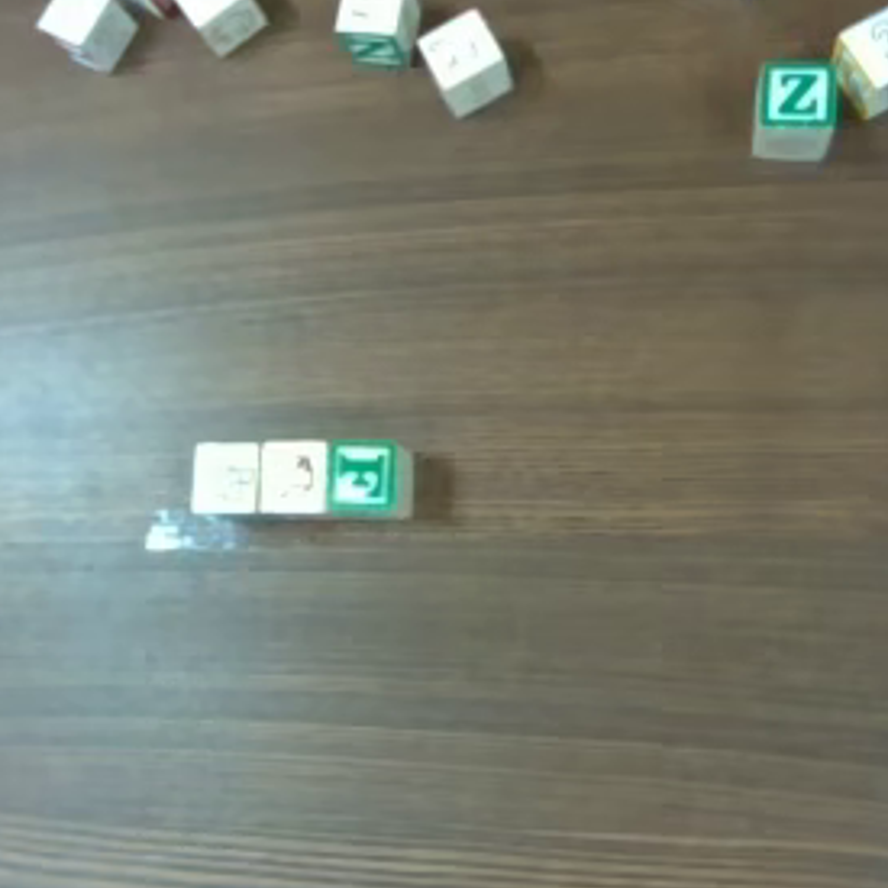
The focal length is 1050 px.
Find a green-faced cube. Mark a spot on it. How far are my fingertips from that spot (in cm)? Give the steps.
Where the fingertips would meet: pixel (442, 783), depth ≈ 9.5 cm
Green-faced cube: pixel (795, 82), depth ≈ 43.2 cm
Ahead = object depth − fingertip depth = 43.2 − 9.5 = 33.7 cm
Right of the fingertips ≈ 14.5 cm
Down from the fingertips ≈ -16.5 cm
Total distance = √(ahead² + right² + down²) = √(33.7² + 14.5² + (-16.5)²) = 40.2 cm
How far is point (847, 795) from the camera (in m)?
0.40
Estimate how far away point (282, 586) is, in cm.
46.1
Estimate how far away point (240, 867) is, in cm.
43.8
